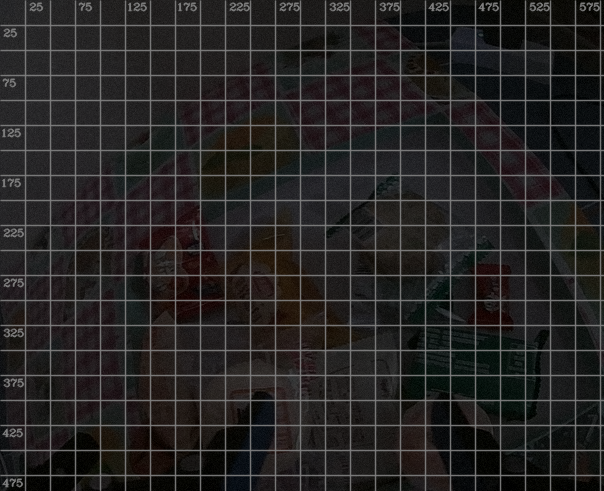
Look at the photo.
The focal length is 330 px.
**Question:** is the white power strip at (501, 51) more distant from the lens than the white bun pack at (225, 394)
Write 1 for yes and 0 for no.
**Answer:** 1

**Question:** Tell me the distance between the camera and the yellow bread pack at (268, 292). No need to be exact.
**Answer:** around 185 mm

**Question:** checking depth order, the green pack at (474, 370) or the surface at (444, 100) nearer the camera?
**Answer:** the green pack at (474, 370)

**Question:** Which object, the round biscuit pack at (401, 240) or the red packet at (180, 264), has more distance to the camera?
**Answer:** the red packet

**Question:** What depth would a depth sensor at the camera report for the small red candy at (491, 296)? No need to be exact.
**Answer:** around 167 mm

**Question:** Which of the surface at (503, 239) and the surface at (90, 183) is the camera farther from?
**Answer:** the surface at (90, 183)

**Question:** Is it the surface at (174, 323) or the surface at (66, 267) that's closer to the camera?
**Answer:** the surface at (174, 323)

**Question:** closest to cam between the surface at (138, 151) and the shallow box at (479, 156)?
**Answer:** the shallow box at (479, 156)

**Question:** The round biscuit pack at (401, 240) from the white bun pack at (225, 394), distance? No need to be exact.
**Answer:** around 115 mm

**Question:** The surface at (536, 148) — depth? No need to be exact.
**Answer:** around 223 mm

